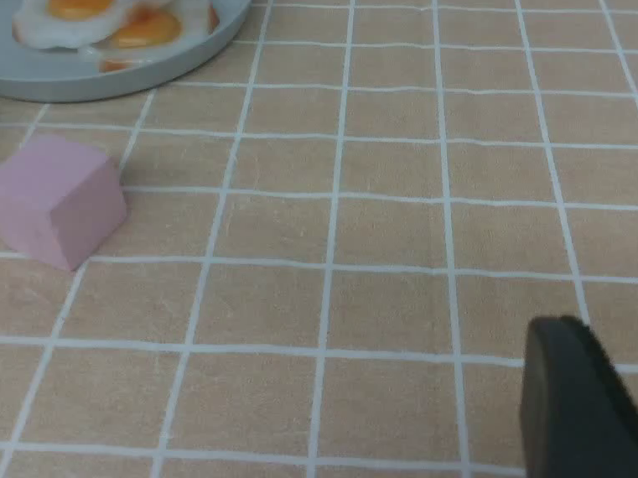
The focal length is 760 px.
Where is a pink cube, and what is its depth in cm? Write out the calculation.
Pixel: (49, 191)
Endpoints: (8, 246), (101, 153)
Apparent span = sqrt((101 - 8)**2 + (246 - 153)**2) = 132 px
True span ~ 5.3 cm
Distance from the camera = focal length * true span / apparent span = 760 * 5.3 / 132 = 30.5 cm
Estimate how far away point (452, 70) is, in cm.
39.2
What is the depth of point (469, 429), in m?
0.25
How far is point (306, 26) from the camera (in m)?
0.42
